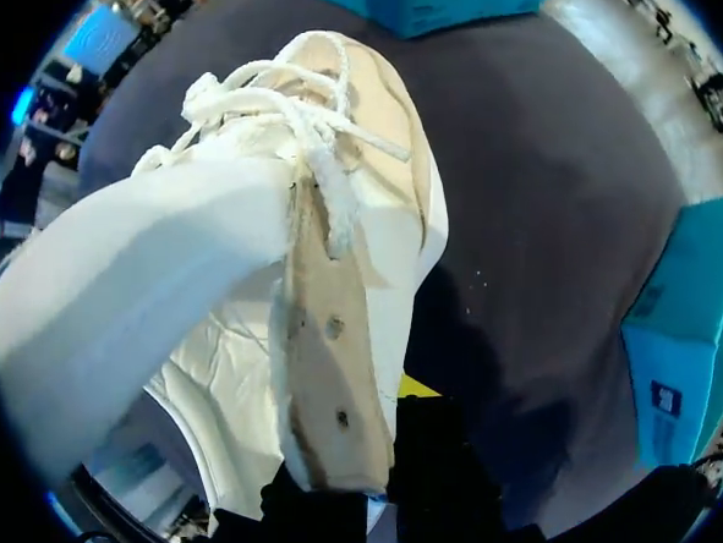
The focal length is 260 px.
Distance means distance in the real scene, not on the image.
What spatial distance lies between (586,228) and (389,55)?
27.6 centimetres

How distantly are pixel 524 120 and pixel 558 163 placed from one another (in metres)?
0.056

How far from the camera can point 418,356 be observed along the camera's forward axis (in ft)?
0.660

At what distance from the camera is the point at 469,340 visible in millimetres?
196

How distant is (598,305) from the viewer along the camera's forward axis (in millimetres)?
177

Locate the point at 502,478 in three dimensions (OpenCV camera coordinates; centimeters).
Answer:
(15.1, 23.4, 18.5)

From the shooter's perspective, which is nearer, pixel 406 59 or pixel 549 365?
pixel 549 365

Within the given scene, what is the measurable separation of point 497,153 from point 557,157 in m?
0.073

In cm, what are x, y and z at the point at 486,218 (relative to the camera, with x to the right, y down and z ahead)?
(10.4, -4.5, 19.5)

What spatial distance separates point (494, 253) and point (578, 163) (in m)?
0.153

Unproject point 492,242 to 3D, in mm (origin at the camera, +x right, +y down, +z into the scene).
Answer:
(109, -24, 194)

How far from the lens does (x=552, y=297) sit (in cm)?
18.6

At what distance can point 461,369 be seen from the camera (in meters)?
0.196

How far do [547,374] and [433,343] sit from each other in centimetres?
12.4

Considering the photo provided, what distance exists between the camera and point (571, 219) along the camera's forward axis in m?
0.183

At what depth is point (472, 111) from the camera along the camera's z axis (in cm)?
19.6

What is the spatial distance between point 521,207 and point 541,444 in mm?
253

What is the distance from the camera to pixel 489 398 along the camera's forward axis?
192 mm

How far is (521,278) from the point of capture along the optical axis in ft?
0.625
